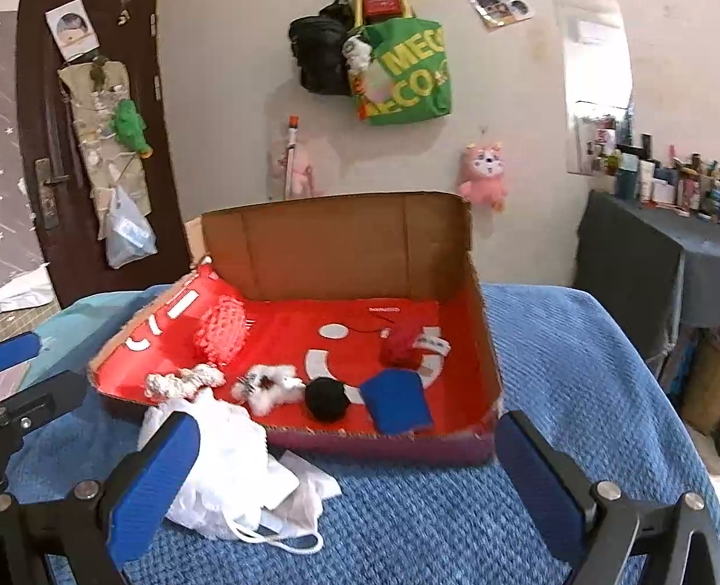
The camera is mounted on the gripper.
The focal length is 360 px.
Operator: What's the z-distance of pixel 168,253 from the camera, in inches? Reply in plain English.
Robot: Pixel 168,253 has a depth from the camera of 60in.
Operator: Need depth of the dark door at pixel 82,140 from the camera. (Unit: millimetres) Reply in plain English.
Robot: The dark door at pixel 82,140 appears at a camera distance of 957mm.
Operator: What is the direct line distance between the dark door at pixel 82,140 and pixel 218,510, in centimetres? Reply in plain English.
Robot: Going straight from the dark door at pixel 82,140 to pixel 218,510 covers 143cm.
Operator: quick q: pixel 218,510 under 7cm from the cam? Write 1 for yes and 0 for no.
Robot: 0
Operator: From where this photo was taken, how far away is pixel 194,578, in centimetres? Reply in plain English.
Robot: The camera is separated from pixel 194,578 by 15cm.
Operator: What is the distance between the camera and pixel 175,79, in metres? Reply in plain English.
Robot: The camera is separated from pixel 175,79 by 1.31m.
